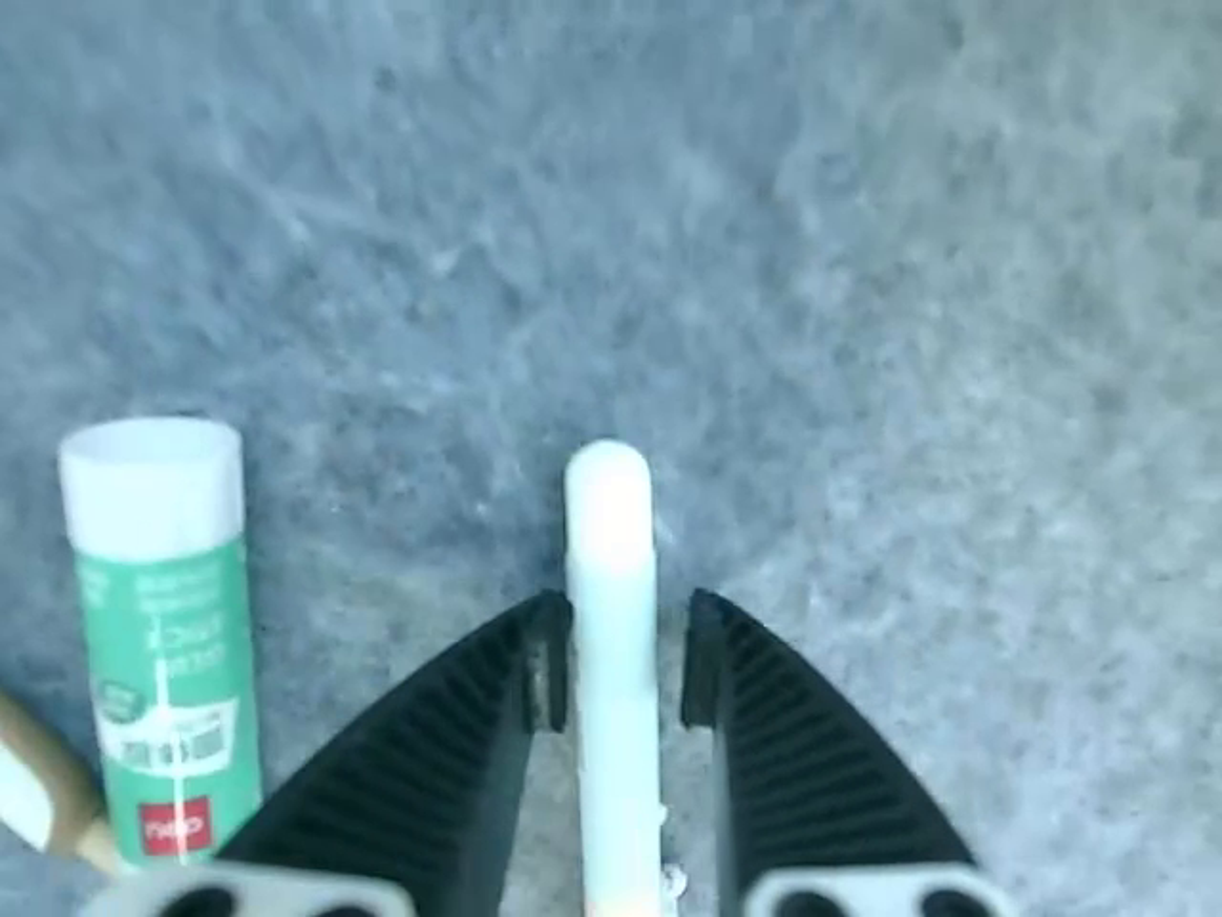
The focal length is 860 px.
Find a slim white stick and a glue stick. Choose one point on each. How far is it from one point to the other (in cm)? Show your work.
Slim white stick: at (613, 528), depth ~ 11.3 cm
Glue stick: at (163, 612), depth ~ 10.7 cm
Difference in the image plane ~ 5.6 cm
Depth difference = 11.3 - 10.7 = 0.6 cm
Total distance = sqrt(difference in the image plane**2 + depth difference**2) = sqrt(5.6**2 + 0.6**2) = 5.6 cm
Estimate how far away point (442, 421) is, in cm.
11.6
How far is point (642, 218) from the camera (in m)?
0.108
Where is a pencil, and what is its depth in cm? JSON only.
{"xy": [41, 795], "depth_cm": 12.6}
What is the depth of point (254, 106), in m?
0.104
